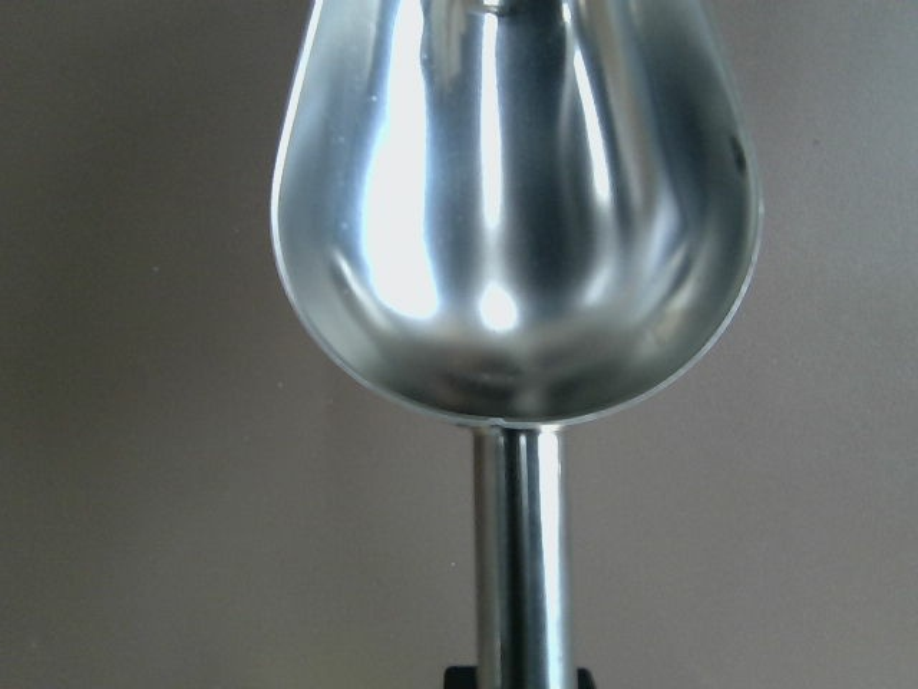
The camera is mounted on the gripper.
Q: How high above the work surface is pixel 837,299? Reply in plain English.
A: Relative to the work surface, the height of pixel 837,299 is 0.0 cm.
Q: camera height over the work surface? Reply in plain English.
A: The camera is 25.1 cm above the work surface.
